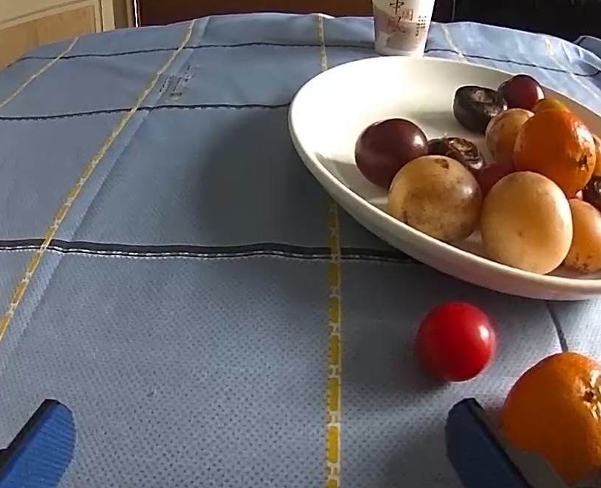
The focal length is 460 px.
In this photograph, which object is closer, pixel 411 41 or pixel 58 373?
pixel 58 373

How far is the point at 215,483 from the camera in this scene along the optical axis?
0.14 m

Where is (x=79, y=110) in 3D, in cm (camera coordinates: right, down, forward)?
(-19.0, -12.0, 35.5)

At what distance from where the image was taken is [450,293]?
207 mm

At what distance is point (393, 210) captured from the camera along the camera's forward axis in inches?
8.46

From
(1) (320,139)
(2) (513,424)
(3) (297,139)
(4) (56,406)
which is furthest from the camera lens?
(1) (320,139)

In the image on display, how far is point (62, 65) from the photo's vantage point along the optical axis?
451 millimetres

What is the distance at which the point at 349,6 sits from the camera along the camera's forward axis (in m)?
1.16

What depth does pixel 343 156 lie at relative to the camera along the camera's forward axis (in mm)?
276

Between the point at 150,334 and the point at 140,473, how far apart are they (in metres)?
0.06

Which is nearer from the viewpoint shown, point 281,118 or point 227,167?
point 227,167

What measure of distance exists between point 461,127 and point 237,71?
0.21 m

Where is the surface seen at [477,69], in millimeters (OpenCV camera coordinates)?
(152, -150, 349)

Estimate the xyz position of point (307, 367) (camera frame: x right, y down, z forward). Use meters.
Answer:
(0.003, 0.049, 0.178)

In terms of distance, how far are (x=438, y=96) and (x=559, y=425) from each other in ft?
0.93

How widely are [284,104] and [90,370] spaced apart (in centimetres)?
25.4

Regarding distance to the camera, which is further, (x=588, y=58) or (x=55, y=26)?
(x=55, y=26)

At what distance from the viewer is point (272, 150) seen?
0.978ft

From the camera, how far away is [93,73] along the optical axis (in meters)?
0.42

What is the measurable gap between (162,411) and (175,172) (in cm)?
16.4

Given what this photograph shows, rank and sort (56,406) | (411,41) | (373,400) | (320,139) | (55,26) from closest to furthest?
(56,406) < (373,400) < (320,139) < (411,41) < (55,26)

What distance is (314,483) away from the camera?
0.14 meters

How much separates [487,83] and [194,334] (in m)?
0.31
